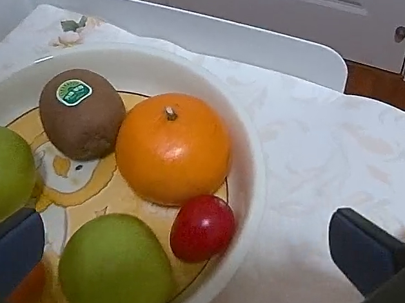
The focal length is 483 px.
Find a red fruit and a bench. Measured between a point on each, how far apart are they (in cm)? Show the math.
Red fruit: at (200, 228), depth: about 21.7 cm
Bench: at (370, 148), depth: about 27.4 cm
Gap across the image: about 10.9 cm
Depth gap = 27.4 - 21.7 = 5.7 cm
Straight-line distance = sqrt(gap across the image^2 + depth gap^2) = sqrt(10.9^2 + 5.7^2) = 12.3 cm
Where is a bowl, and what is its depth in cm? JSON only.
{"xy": [238, 122], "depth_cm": 26.0}
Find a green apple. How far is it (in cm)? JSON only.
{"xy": [115, 272], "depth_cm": 18.6}
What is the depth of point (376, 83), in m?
1.324
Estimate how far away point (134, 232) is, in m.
0.197
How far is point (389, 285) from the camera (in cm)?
7.4
